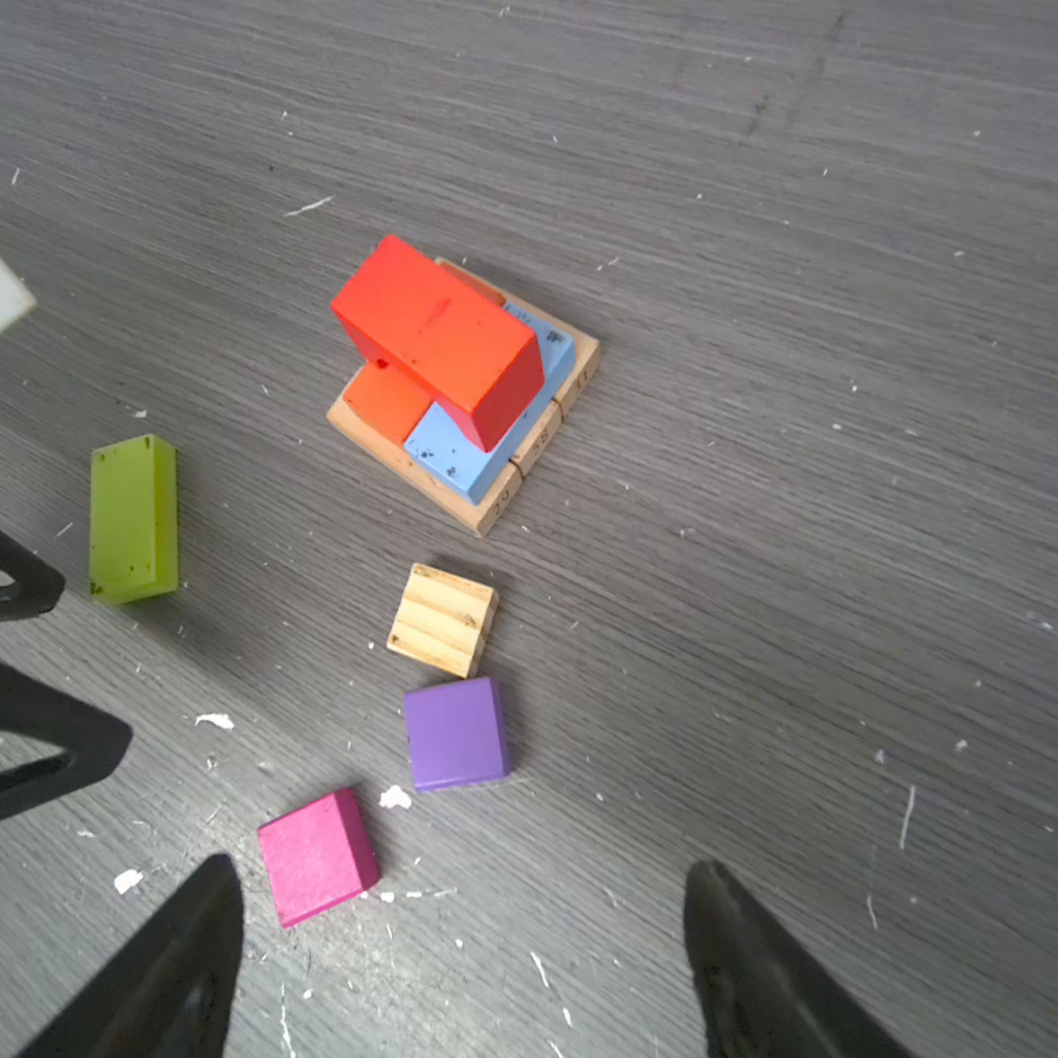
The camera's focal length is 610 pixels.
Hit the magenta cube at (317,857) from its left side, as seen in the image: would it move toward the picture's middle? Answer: yes
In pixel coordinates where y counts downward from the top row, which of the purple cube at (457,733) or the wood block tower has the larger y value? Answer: the purple cube
